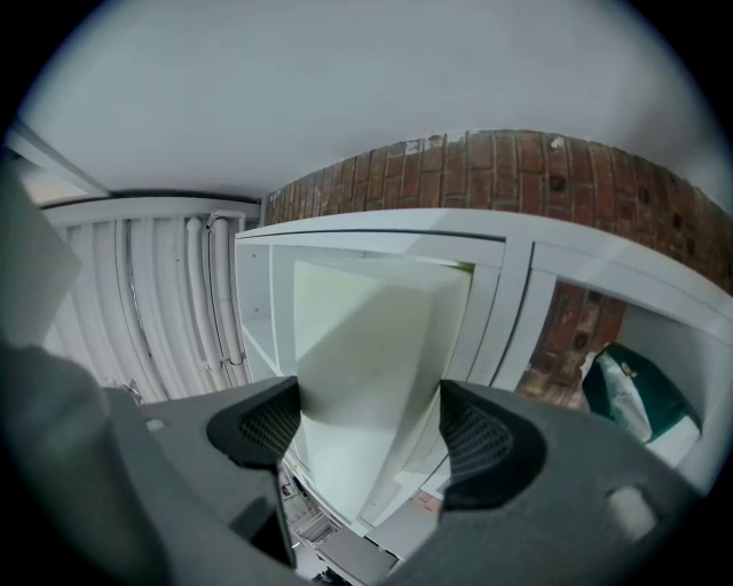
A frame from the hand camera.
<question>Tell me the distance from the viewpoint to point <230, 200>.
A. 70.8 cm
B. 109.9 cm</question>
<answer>B</answer>
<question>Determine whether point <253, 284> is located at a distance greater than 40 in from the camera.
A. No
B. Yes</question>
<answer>A</answer>
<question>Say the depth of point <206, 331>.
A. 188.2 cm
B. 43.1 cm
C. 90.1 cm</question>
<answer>C</answer>
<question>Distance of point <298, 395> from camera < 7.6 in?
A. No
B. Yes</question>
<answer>B</answer>
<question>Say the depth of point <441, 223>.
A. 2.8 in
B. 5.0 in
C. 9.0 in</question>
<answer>B</answer>
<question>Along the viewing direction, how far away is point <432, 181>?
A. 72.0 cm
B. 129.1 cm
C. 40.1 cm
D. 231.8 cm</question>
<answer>C</answer>
